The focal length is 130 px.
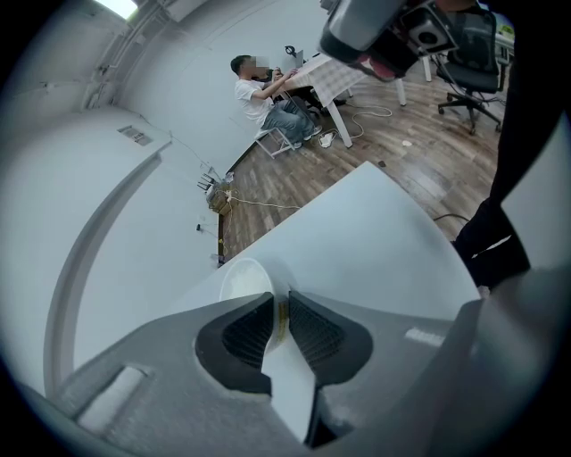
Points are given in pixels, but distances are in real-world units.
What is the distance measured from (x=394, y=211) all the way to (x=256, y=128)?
10.070 ft

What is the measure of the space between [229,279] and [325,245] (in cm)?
11.3

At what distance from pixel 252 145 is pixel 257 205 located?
1740mm

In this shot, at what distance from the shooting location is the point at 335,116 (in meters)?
0.873

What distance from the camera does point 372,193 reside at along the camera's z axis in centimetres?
12.6

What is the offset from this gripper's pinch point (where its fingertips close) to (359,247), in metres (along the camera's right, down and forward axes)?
(0.064, -0.034, 0.006)

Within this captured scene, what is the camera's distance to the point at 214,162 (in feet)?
8.338

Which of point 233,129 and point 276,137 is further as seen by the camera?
point 233,129

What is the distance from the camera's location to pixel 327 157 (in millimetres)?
1228

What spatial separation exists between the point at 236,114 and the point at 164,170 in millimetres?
1653

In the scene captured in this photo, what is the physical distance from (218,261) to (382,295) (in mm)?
1739

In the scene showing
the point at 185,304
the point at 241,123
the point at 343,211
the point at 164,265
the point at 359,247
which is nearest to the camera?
the point at 359,247

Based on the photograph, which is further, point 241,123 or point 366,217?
point 241,123

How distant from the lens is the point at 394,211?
10.5 cm

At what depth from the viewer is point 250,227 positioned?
1.586 metres

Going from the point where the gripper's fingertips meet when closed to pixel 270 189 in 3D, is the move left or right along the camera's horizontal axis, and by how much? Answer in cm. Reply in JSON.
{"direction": "left", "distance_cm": 15.0}

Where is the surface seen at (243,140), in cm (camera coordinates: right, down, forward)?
(-80.4, -177.9, 244.2)

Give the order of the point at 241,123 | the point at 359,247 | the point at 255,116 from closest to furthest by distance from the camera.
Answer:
the point at 359,247, the point at 255,116, the point at 241,123

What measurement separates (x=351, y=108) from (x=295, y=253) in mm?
2081

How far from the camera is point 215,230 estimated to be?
1.849 m

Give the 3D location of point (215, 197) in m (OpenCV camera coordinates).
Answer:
(-1.065, -0.467, 2.000)

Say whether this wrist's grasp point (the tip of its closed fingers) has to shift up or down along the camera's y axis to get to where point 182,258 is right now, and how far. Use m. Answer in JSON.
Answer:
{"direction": "down", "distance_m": 0.276}

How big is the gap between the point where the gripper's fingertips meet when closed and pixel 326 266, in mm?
43

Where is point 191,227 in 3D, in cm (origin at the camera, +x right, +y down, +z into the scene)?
(-116.0, 0.3, 153.5)

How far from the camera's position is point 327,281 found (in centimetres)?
12.2

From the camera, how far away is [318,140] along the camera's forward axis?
4.562ft

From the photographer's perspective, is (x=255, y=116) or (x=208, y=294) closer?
(x=208, y=294)
